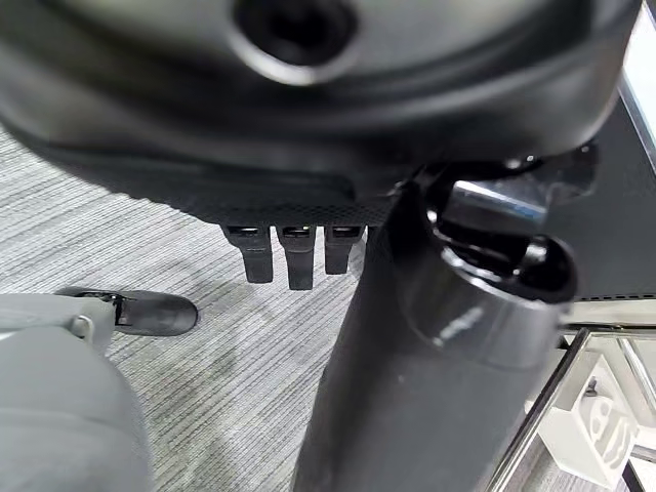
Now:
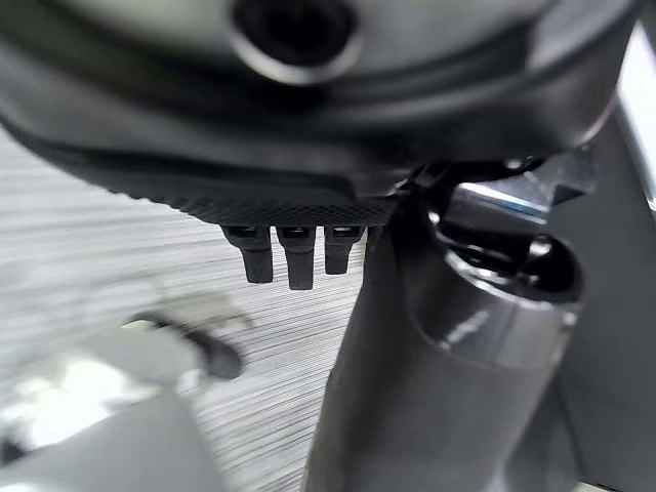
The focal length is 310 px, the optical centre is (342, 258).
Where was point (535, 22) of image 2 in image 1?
on the gripper
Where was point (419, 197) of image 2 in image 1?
on the gripper
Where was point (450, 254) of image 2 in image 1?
moved
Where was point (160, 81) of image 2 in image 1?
on the gripper
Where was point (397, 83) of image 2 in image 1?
on the gripper
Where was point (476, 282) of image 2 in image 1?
moved
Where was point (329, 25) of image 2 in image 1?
on the gripper
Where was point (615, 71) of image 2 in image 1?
on the gripper
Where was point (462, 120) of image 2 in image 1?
on the gripper
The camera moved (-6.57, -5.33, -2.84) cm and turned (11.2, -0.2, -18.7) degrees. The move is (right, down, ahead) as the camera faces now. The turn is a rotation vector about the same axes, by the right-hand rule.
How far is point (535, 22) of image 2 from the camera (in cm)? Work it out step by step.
In image 1: it moves with the camera, so can't triangulate
Depth by eye ≈ 4.4 cm
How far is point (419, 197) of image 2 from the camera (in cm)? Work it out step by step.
In image 1: it moves with the camera, so can't triangulate
Depth by eye ≈ 7.8 cm
